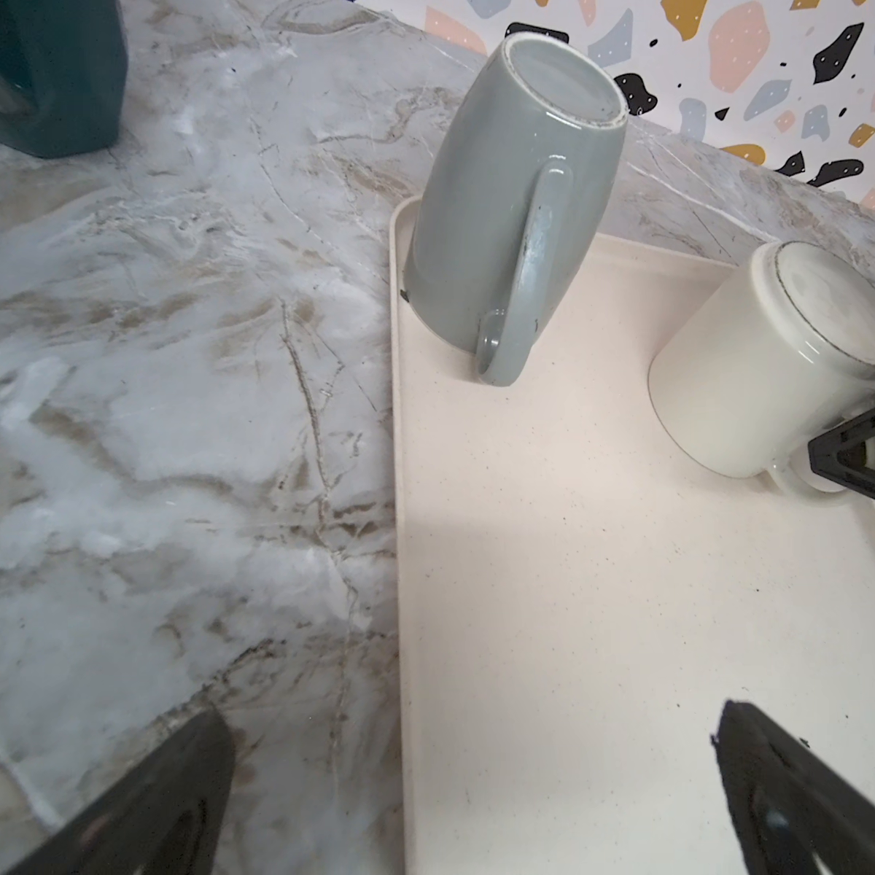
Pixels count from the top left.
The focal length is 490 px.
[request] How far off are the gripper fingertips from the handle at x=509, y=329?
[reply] Roughly 13.7cm
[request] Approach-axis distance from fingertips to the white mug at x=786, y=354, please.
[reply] Roughly 14.0cm
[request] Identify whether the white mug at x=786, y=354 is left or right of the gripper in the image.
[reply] Right
